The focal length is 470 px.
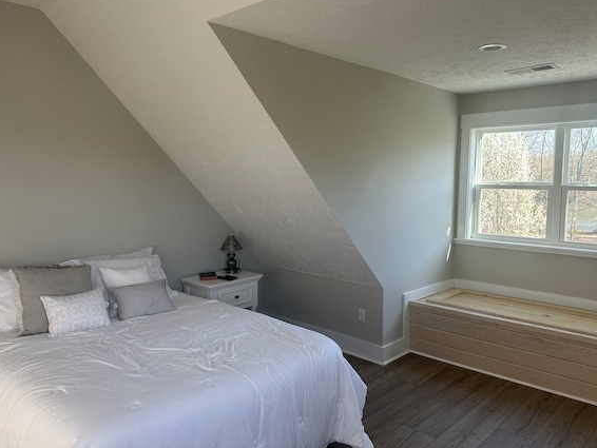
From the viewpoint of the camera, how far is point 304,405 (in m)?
2.31

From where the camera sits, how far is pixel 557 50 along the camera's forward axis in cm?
282

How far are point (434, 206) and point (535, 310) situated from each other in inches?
47.4

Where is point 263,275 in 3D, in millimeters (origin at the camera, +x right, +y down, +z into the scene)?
(-347, 508, 4595)

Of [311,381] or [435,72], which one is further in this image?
[435,72]

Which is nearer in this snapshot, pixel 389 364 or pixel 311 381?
pixel 311 381

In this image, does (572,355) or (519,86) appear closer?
(572,355)

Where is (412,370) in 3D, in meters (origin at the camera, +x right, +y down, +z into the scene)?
(0.91, 1.16, 3.69)

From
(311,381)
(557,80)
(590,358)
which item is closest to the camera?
(311,381)

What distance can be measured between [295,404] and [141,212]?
2.17 metres

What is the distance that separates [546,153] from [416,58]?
179 cm

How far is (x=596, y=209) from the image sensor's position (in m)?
3.84

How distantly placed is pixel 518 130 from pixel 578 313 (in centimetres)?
166

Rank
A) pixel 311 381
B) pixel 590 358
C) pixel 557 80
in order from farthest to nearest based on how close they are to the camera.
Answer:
1. pixel 557 80
2. pixel 590 358
3. pixel 311 381

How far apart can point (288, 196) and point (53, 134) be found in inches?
66.3

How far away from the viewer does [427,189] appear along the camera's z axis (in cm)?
415

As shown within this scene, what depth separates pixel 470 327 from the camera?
12.1ft

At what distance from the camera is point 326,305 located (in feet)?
13.8

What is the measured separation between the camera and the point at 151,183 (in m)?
3.80

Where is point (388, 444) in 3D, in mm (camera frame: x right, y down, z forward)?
(518, 1266, 2687)

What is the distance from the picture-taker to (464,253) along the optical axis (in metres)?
4.56

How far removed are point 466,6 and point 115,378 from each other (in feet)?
7.64

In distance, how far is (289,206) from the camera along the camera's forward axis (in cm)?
348
